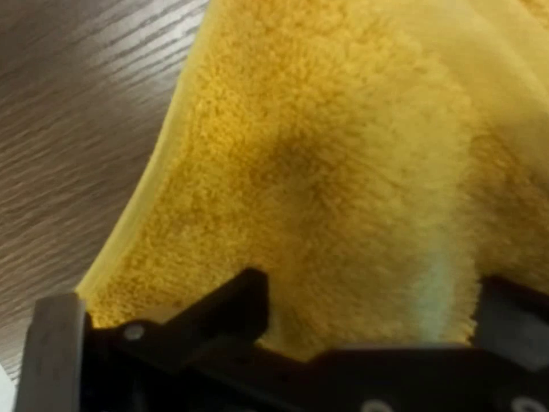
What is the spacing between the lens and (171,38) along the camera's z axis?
12.7 cm

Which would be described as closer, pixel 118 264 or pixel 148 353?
pixel 148 353

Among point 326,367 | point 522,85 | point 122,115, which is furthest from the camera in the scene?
point 122,115

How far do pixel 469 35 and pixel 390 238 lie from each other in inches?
2.40

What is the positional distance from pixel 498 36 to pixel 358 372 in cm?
9.5

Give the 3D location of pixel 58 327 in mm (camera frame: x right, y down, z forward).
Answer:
(-51, 28, 99)

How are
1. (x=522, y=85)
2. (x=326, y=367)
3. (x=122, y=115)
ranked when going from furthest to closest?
(x=122, y=115) > (x=522, y=85) > (x=326, y=367)

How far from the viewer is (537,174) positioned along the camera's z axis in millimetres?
121

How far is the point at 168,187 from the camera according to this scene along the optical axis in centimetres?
13.4

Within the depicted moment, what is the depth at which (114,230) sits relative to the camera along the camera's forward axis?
5.59 inches

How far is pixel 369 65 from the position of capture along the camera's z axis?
0.393 feet

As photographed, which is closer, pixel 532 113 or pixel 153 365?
pixel 153 365

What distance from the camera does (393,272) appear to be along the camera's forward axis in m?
0.132

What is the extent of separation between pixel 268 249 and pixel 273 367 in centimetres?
5.7

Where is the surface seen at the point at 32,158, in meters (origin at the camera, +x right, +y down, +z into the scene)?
(-0.082, -0.016, 0.143)

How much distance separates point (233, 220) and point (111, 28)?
7.0 cm

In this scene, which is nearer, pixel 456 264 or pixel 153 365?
pixel 153 365

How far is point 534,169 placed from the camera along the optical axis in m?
0.121

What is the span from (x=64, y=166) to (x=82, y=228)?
0.022 m

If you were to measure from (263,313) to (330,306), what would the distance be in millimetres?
22

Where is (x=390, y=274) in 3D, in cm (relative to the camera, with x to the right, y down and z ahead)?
(3.7, 2.2, 13.2)

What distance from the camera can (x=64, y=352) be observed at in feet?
0.297

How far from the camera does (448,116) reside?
122 millimetres
